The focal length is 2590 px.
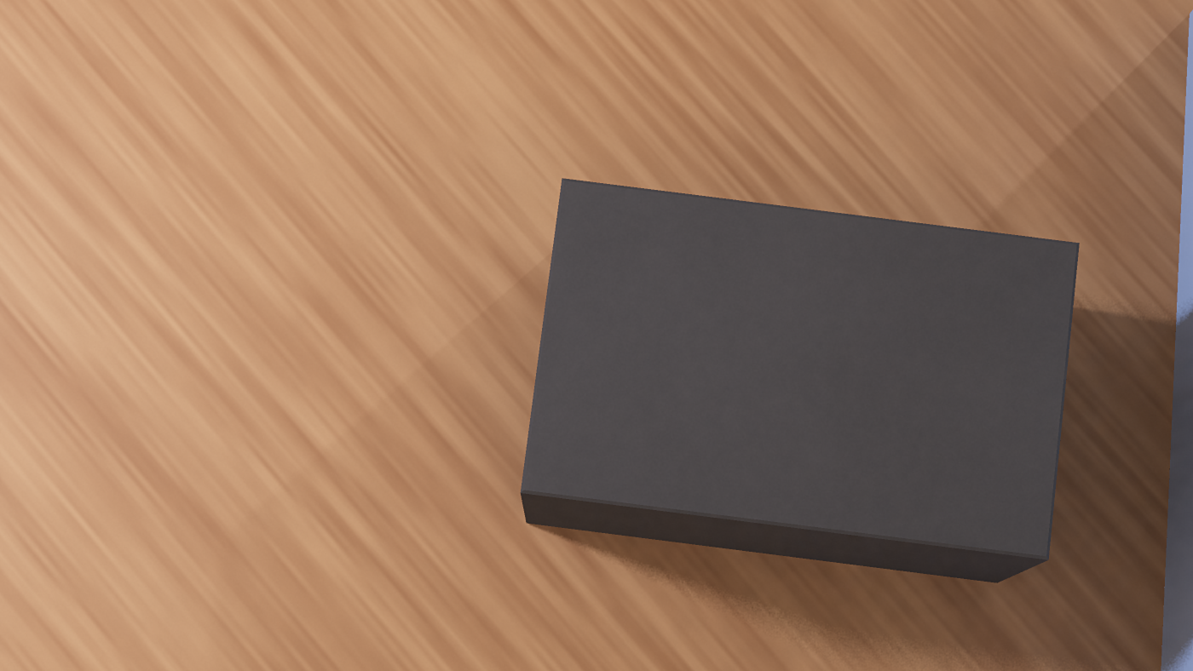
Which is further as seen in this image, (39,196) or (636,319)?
(39,196)

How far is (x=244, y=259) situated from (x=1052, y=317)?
239mm

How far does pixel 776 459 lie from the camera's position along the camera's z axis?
26.28 inches

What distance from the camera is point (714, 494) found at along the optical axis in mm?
666

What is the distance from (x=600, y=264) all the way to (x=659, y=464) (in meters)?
0.055

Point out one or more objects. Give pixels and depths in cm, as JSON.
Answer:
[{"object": "box", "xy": [800, 382], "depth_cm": 67.1}]

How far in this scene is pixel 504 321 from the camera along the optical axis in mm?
758

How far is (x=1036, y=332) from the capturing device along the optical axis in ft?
2.210

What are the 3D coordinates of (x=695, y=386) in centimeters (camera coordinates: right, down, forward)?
(2.6, 1.3, 67.1)

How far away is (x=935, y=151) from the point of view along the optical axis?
0.768 m

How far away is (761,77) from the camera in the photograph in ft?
2.529

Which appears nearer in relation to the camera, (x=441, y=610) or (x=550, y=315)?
(x=550, y=315)

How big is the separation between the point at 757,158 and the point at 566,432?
13.7cm

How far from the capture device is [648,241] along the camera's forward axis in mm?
677

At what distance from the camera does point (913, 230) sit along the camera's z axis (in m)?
0.678

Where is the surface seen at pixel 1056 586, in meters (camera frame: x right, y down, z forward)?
(0.132, 0.072, 0.746)

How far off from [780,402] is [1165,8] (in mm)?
199
